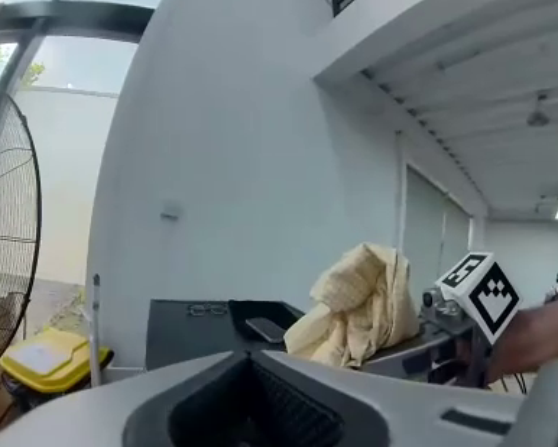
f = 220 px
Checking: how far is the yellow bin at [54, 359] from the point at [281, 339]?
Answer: roughly 87.7 cm
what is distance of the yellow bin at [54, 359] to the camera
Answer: roughly 46.4 cm
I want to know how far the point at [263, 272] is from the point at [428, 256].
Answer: roughly 265.1 cm
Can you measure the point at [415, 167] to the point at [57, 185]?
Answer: roughly 332.4 cm
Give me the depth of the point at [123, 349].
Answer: roughly 80.2 cm
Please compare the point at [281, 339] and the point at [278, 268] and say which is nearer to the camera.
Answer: the point at [281, 339]
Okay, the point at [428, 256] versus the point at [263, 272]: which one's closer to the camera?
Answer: the point at [263, 272]
